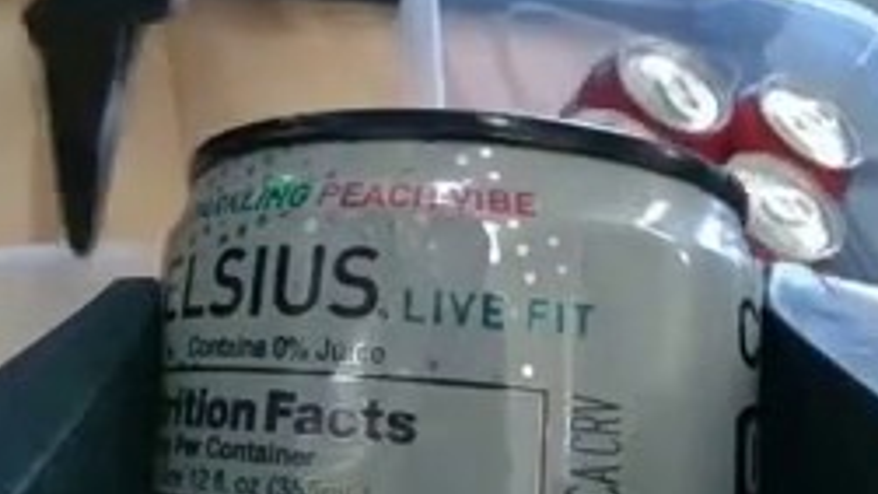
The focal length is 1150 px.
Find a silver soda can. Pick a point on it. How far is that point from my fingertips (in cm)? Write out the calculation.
Where the fingertips would meet: at (473, 341), depth ≈ 10.9 cm
Silver soda can: at (449, 450), depth ≈ 8.1 cm
Ahead = object depth - fingertip depth = 8.1 - 10.9 = -2.8 cm
Right of the fingertips ≈ -0.4 cm
Down from the fingertips ≈ 0.3 cm
Total distance = sqrt(ahead^2 + right^2 + down^2) = sqrt((-2.8)^2 + (-0.4)^2 + 0.3^2) = 2.8 cm
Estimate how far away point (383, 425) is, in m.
0.08
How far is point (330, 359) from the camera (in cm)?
8.4
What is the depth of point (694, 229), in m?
0.09
